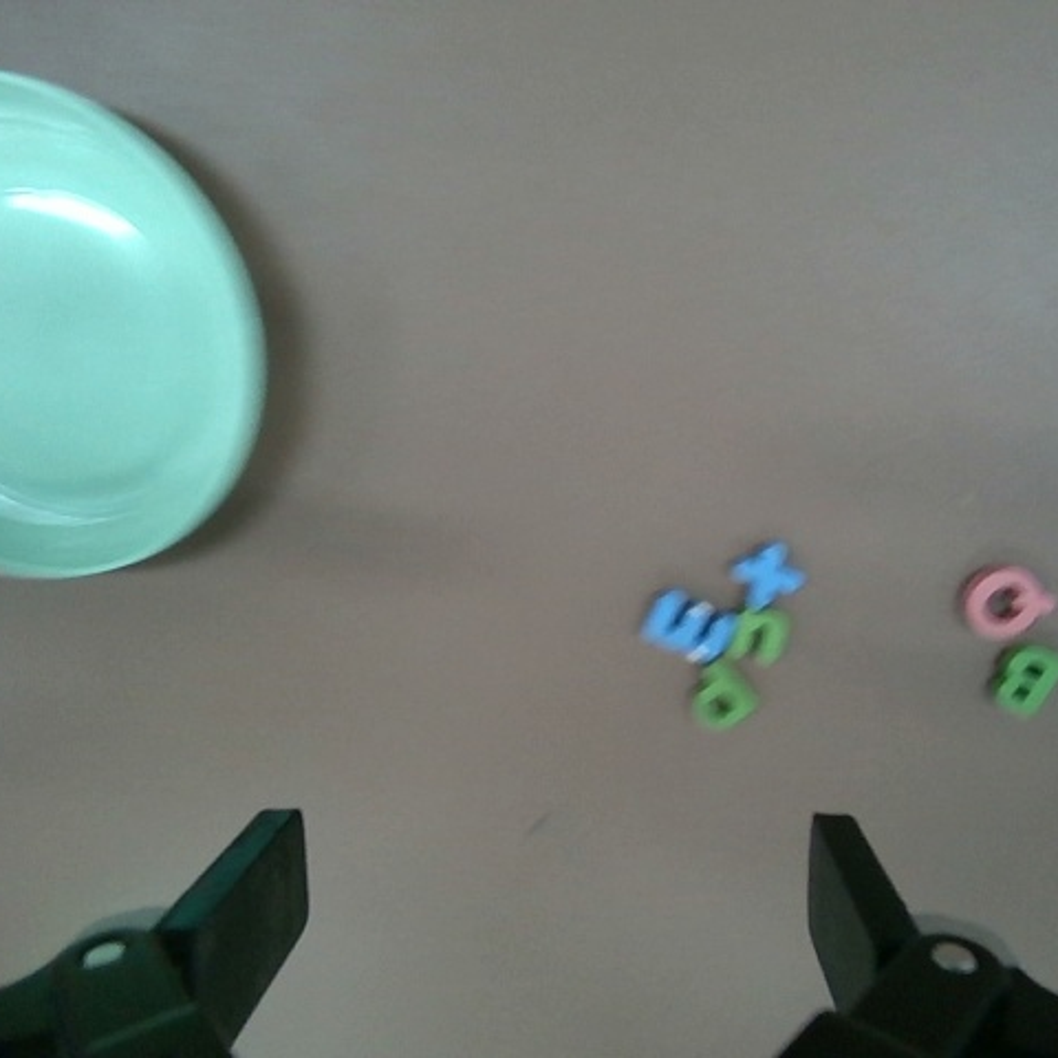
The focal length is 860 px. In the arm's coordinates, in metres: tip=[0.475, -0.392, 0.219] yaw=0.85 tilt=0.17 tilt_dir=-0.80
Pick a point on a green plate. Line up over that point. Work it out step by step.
Green plate: pixel (82, 364)
Where the gripper would land: (594, 544)
Gap right in the image ≈ -0.216 m
Gap up in the image ≈ 0.086 m
Image right, in the arm's axes = (cos(yaw), sin(yaw)) = (cos(0.85), sin(0.85)) = (0.660, 0.751)
Image up, in the arm's axes = (-sin(yaw), cos(yaw)) = (-0.751, 0.660)
Move = gap right · image right + gap up · image up = -0.216 · (0.660, 0.751) + 0.086 · (-0.751, 0.660) = (-0.207, -0.105) m
New position = tip + move = (0.475, -0.392) + (-0.207, -0.105) = (0.268, -0.497) m
Distance to move = √((-0.207)² + (-0.105)²) = 0.232 m
Already lined up (within 0.02 m)? 0.232 ≥ 0.02, so no
